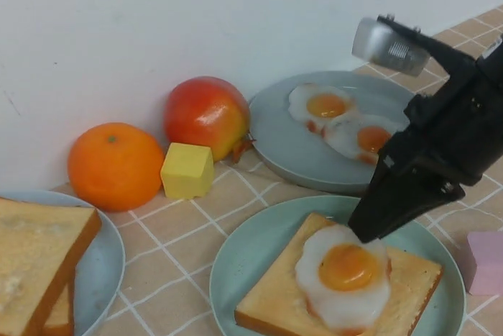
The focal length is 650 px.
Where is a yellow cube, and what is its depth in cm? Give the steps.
Pixel: (187, 171)
Opposite edges: (187, 144), (187, 198)
Apparent size = 198 - 144 = 54 px
Physical size: about 4.6 cm
Depth = focal length * physical size / apparent size = 650 * 4.6 / 54 = 55.4 cm
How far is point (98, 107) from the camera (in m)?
0.55
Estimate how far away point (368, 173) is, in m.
0.59
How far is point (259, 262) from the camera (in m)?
0.50
